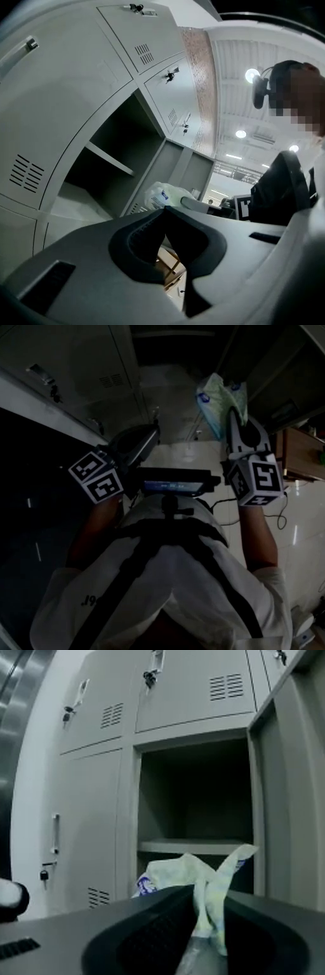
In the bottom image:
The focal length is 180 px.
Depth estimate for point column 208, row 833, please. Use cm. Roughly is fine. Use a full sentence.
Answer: The depth of point column 208, row 833 is 66 centimetres.
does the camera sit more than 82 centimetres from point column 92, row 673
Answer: no
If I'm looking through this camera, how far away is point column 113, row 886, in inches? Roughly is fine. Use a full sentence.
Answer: Point column 113, row 886 has a depth from the camera of 15 inches.
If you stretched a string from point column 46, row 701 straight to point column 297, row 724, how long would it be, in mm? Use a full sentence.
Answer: Measured point to point, point column 46, row 701 and point column 297, row 724 are 720 millimetres apart.
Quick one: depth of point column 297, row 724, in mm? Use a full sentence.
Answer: The range from the camera to point column 297, row 724 is 134 millimetres.
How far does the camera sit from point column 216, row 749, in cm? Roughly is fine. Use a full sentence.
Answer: Seen from the camera, point column 216, row 749 lies at a depth of 37 centimetres.
